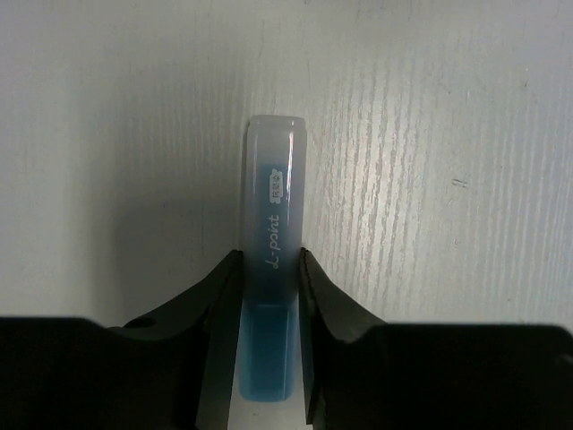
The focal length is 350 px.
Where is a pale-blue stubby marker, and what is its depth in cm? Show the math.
Location: (273, 198)
Opposite edges: (264, 401), (277, 116)
Size in the image = sqrt((277 - 264)^2 + (401 - 116)^2) = 285 px
Actual size: about 11.6 cm
Distance from the camera = focal length * actual size / size in the image = 350 * 11.6 / 285 = 14.2 cm
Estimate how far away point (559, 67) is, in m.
0.145
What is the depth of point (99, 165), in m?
0.145
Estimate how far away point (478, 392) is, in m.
0.030
